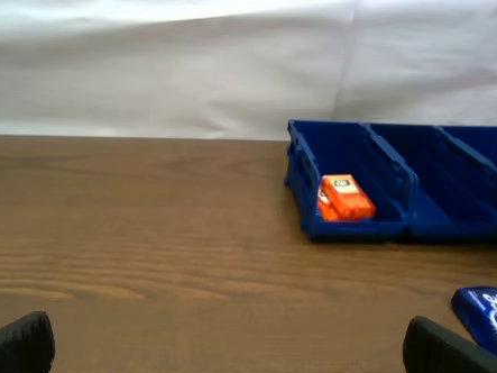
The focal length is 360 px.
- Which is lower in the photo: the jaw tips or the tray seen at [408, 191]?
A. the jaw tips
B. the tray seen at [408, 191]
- A. the jaw tips
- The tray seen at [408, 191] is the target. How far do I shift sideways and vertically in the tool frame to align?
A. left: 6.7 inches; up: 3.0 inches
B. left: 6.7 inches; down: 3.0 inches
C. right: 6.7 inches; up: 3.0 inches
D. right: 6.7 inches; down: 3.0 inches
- D. right: 6.7 inches; down: 3.0 inches
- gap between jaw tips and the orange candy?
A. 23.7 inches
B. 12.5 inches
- B. 12.5 inches
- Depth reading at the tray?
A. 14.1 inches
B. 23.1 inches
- A. 14.1 inches
